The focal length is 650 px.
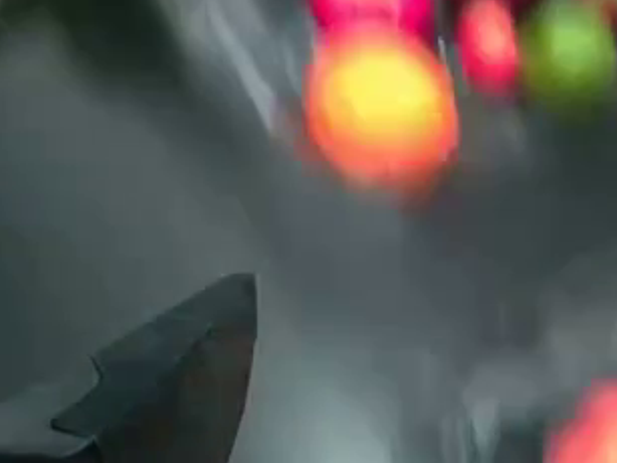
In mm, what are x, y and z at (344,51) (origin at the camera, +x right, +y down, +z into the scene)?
(18, -89, 322)

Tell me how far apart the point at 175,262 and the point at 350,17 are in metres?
0.170

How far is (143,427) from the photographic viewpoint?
0.234 ft

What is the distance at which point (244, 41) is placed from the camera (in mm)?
425

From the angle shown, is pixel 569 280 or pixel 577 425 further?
pixel 569 280

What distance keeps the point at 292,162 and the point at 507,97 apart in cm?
13.0

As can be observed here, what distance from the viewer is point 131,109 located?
43.3cm

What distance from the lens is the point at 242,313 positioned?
0.327ft

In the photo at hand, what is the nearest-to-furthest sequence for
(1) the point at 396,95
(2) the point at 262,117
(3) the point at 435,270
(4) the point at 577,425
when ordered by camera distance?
(4) the point at 577,425 < (1) the point at 396,95 < (3) the point at 435,270 < (2) the point at 262,117

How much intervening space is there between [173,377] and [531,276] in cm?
28.4

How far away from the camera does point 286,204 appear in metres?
0.381

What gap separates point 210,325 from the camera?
88 mm

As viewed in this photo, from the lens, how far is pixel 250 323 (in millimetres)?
106

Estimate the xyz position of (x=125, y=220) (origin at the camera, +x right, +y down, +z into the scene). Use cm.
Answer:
(-10.7, -0.7, 40.8)

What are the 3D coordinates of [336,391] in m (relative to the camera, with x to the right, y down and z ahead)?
(0.015, 0.082, 0.341)

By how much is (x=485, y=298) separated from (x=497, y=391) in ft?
0.153

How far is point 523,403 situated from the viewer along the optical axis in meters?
0.312

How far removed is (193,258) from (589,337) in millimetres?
220

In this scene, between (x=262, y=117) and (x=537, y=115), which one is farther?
(x=262, y=117)

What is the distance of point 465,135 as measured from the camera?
361 mm

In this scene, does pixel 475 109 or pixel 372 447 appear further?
pixel 475 109

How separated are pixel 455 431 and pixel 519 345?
0.053 metres

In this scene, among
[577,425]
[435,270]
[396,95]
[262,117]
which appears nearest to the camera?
[577,425]
